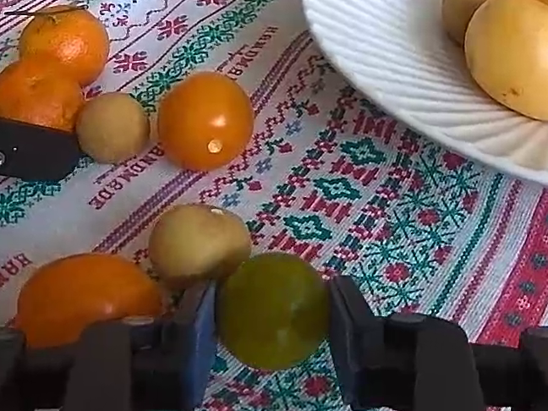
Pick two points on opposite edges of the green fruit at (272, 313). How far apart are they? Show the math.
Physical size ≈ 2.8 cm
Endpoints: (272, 252), (272, 372)
Size in pixels = 372 − 252 = 120 px
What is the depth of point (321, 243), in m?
0.188
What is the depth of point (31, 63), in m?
0.222
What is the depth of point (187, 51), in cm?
27.0
